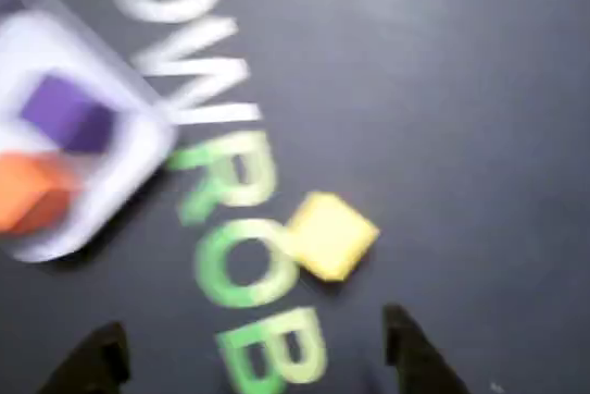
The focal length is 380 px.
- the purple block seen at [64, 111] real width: 0.025 meters.
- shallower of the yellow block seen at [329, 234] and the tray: The yellow block.
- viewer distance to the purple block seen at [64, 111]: 0.161 meters.
